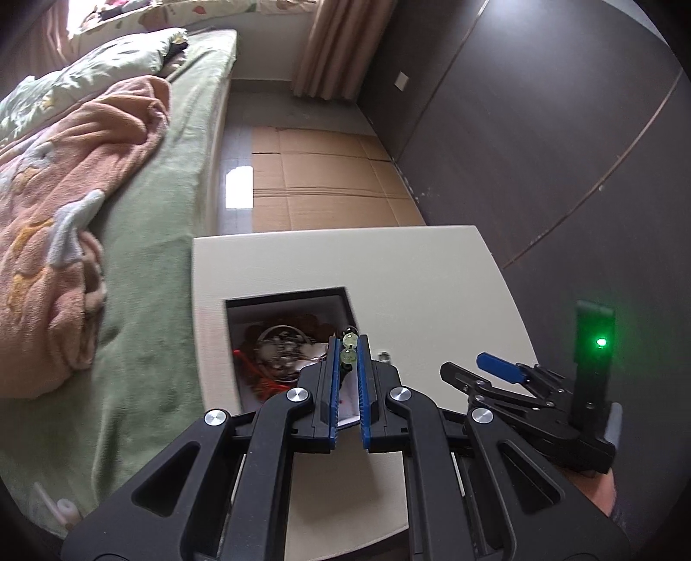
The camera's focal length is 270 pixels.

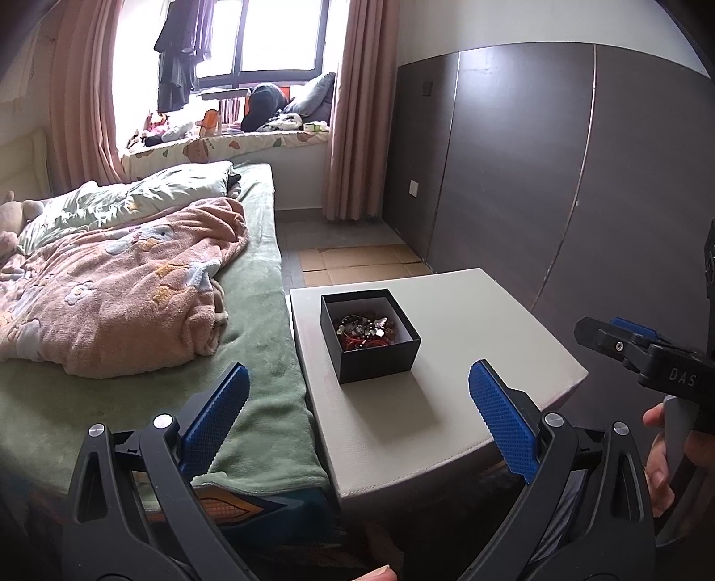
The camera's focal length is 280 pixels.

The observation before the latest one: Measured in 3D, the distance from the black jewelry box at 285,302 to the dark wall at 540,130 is 824mm.
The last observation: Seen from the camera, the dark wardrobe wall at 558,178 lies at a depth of 660mm.
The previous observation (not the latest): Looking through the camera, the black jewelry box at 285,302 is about 221mm away.
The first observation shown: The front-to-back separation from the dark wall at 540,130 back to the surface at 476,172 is 272mm.
